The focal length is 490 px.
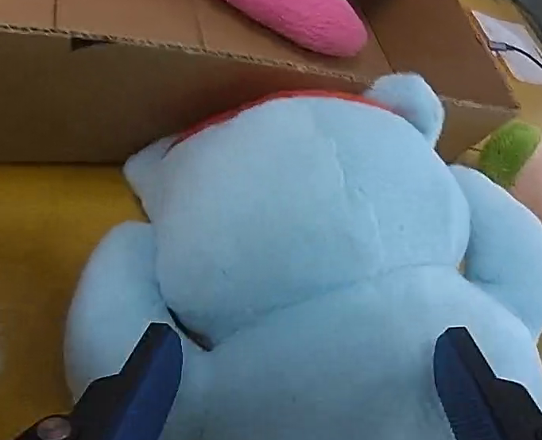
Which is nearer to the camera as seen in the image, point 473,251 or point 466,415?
point 466,415

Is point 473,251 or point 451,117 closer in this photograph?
point 473,251

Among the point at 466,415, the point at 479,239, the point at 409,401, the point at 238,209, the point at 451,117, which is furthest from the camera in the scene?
the point at 451,117

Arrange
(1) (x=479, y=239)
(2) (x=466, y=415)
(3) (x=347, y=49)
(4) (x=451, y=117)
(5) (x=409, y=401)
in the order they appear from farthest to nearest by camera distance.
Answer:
(3) (x=347, y=49)
(4) (x=451, y=117)
(1) (x=479, y=239)
(5) (x=409, y=401)
(2) (x=466, y=415)

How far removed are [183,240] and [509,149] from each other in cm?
26.3

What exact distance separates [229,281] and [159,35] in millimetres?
175

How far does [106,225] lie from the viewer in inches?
7.57

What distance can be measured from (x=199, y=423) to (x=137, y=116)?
111 millimetres

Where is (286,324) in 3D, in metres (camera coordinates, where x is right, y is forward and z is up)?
(0.004, 0.126, -0.027)

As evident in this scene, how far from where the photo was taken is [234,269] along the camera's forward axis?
0.132 metres

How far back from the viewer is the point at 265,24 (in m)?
0.284

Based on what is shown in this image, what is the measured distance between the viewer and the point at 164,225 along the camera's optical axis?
0.481 feet

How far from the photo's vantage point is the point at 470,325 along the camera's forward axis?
0.421ft

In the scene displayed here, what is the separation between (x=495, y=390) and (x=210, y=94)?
0.137m

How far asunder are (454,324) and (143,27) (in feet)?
0.713

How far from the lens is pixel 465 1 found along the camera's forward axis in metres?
0.597

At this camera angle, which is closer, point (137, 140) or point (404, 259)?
point (404, 259)

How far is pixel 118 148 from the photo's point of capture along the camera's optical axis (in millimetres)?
194

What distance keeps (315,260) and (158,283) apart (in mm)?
47

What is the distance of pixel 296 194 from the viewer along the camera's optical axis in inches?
5.29

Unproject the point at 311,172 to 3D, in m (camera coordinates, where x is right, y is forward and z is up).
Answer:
(0.011, 0.136, 0.013)

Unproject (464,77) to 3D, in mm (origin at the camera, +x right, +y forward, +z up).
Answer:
(131, 305, 97)

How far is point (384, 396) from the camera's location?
0.115m
